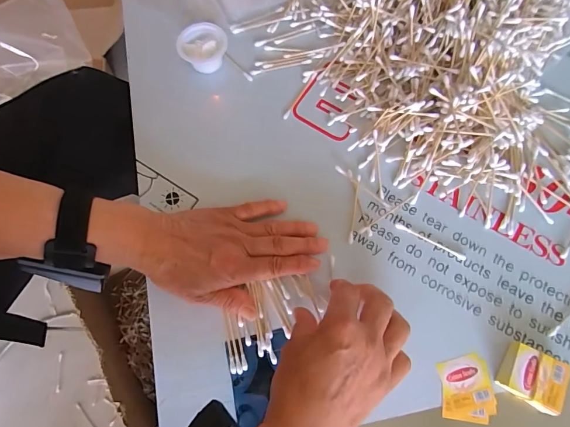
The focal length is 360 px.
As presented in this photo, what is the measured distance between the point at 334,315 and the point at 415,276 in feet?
0.40

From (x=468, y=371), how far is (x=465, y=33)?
31.8cm

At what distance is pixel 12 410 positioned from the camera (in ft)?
2.26

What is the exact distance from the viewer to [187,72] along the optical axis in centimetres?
42.3

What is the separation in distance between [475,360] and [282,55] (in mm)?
377

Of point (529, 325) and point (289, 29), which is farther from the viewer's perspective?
point (289, 29)

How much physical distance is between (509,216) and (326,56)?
26.2cm

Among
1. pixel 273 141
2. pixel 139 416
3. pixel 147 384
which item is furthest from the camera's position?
pixel 147 384

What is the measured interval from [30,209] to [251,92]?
0.812 ft

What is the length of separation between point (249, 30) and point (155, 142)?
7.03 inches

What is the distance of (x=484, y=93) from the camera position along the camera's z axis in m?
0.35

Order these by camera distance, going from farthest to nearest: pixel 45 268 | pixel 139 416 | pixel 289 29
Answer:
1. pixel 139 416
2. pixel 289 29
3. pixel 45 268

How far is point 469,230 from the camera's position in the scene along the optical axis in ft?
1.20

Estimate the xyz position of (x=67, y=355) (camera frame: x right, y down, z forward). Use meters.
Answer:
(-0.444, 0.290, 0.740)

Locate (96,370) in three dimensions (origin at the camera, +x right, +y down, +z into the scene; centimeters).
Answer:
(-38.0, 31.6, 73.0)

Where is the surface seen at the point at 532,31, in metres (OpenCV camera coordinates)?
(0.249, -0.184, 0.369)

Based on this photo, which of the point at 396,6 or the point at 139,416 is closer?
the point at 396,6

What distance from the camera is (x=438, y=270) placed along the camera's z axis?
35.3cm

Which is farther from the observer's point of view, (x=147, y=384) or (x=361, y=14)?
(x=147, y=384)

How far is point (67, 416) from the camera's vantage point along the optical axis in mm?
700

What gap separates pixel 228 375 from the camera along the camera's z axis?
0.32 metres

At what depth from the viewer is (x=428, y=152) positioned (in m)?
0.38

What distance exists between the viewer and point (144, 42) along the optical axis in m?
0.43
